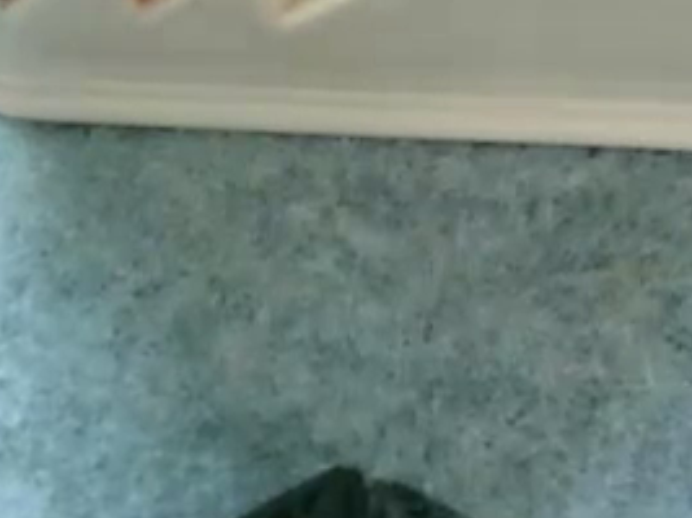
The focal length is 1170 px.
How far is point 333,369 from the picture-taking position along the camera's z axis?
0.482ft

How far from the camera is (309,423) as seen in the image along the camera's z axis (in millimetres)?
146

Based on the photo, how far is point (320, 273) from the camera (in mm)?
150

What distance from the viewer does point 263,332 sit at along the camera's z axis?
14.9 centimetres

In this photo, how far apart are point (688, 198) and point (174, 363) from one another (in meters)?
0.068

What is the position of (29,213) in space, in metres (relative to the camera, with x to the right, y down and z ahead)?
(-0.041, -0.006, 0.159)

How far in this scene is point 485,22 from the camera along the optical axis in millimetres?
120

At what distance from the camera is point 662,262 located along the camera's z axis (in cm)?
14.3

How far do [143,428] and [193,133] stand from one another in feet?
0.129

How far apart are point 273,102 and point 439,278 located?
0.030 meters

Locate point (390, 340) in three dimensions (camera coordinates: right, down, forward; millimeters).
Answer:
(6, 10, 146)

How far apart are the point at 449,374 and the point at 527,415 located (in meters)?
0.011

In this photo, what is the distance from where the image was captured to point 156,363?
15.1 centimetres

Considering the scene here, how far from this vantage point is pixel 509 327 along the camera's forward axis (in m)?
0.144

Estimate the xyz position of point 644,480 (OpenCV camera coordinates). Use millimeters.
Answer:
(36, 27, 137)

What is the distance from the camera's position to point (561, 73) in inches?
5.20

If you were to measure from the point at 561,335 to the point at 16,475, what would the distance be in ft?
0.232
